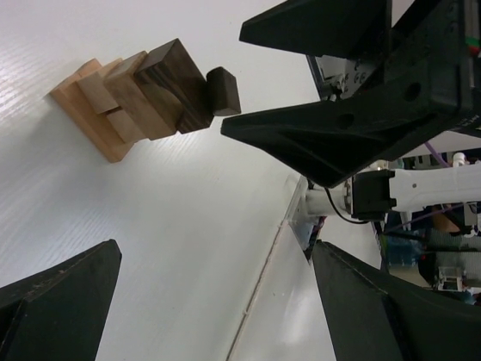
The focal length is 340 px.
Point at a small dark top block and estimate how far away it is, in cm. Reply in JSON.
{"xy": [223, 90], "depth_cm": 24.5}
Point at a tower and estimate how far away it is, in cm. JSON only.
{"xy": [136, 95], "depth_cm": 24.8}
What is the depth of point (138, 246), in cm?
32.3
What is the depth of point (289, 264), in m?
0.572
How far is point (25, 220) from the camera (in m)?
0.241
